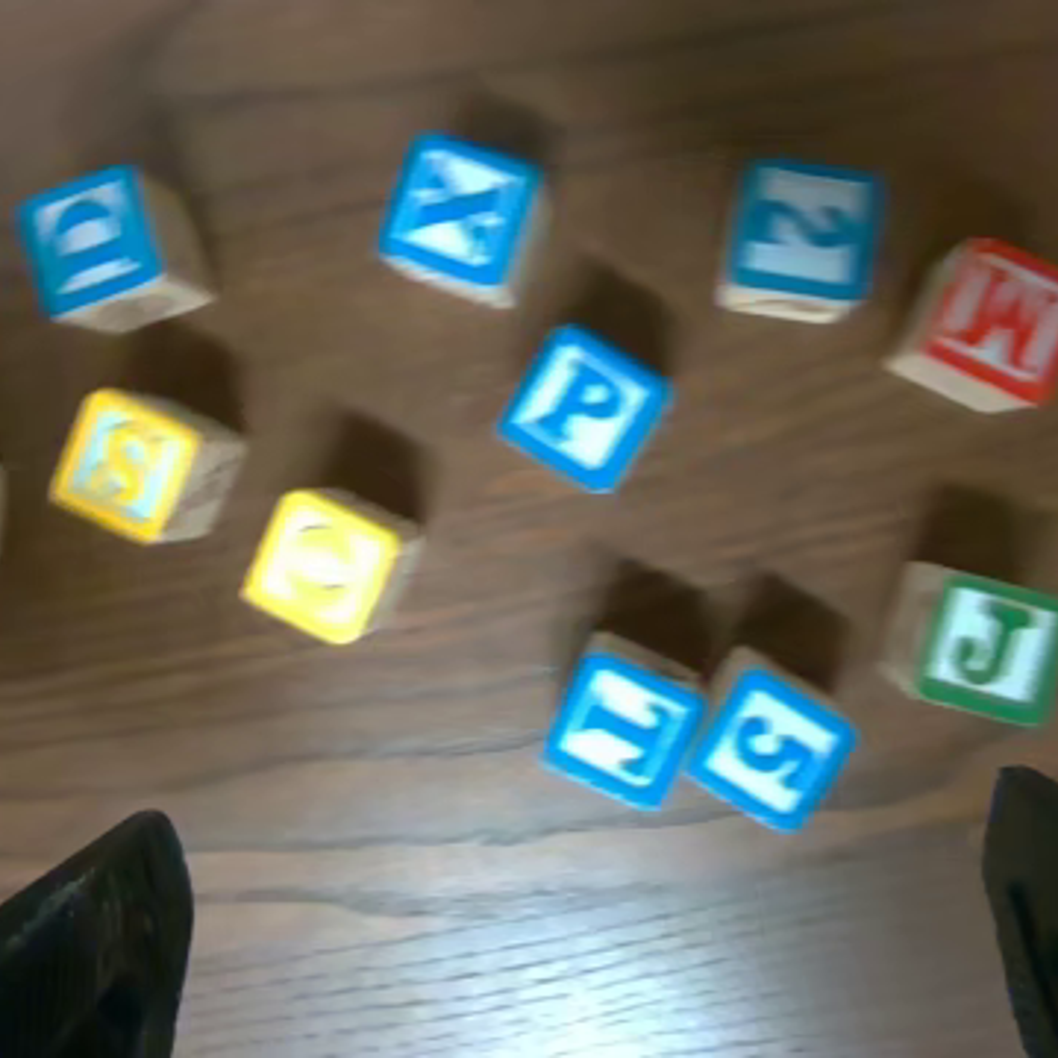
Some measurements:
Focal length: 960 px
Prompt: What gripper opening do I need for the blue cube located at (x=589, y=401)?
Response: 3.1cm.

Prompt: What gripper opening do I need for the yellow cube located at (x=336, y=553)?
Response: 3.4cm.

